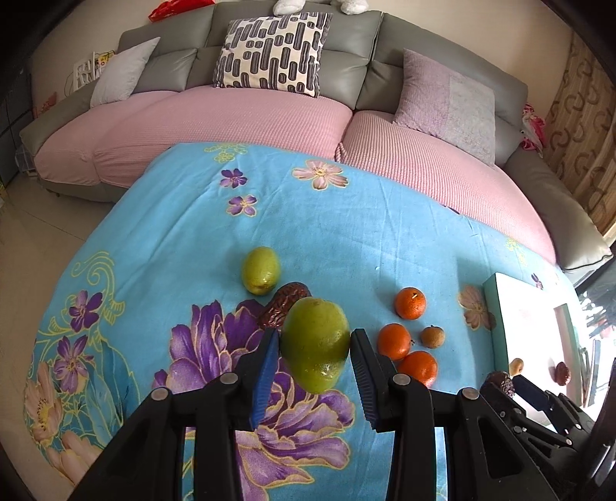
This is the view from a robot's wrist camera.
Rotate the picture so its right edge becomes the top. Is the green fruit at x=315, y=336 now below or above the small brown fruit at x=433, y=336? below
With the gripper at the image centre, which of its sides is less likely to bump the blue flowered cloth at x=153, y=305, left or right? right
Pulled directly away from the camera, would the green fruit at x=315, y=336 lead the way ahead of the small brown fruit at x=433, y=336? no
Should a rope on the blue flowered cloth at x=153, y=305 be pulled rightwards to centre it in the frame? yes
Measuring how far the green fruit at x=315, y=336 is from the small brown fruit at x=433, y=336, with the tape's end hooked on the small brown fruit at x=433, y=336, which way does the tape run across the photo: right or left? left
